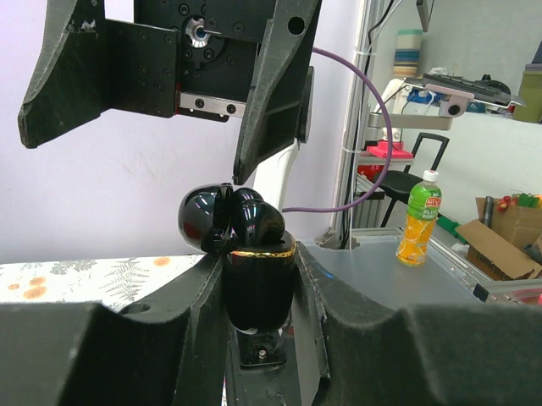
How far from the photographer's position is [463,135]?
2.542m

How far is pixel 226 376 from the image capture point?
0.470 m

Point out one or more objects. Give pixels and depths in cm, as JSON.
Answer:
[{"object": "glossy black case", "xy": [258, 283], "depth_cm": 10.3}, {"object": "black earbud", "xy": [260, 222], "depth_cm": 10.5}]

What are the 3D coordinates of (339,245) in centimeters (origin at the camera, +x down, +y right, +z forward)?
(9.9, 18.8, 83.4)

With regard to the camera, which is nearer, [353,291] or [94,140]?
[353,291]

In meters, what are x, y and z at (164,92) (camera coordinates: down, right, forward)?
(-0.067, -0.059, 0.196)

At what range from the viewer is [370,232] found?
90.4 cm

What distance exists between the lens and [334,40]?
68.8 centimetres

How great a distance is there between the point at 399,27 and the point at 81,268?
3.408 m

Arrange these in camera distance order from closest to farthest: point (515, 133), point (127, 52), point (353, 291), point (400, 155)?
point (353, 291), point (127, 52), point (400, 155), point (515, 133)

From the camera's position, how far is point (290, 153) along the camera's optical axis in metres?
0.525

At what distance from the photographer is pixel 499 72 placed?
247.9cm

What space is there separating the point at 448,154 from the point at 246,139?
9.726 ft

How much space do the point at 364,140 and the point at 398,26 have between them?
295.6cm

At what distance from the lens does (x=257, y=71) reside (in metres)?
0.147

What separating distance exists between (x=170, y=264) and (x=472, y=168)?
2.516 meters

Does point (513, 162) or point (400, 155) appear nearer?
point (400, 155)

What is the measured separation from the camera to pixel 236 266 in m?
0.104
